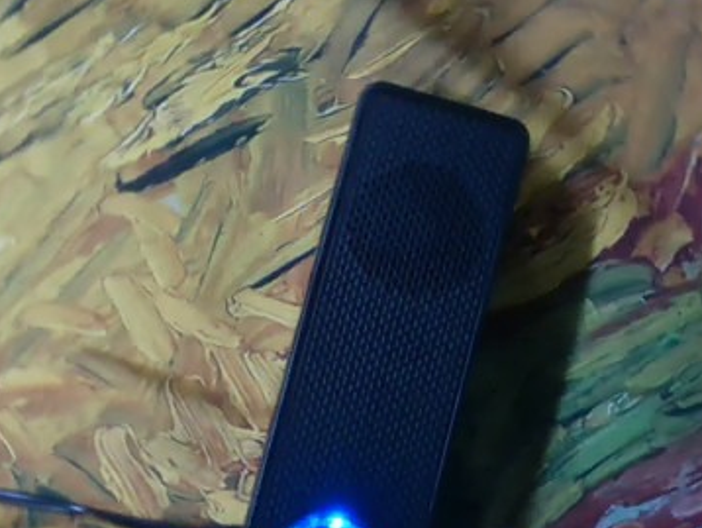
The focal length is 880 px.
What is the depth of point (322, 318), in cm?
28.3
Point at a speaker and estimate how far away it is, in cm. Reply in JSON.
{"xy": [424, 197], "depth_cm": 28.5}
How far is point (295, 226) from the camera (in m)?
0.340
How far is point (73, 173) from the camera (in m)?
0.343
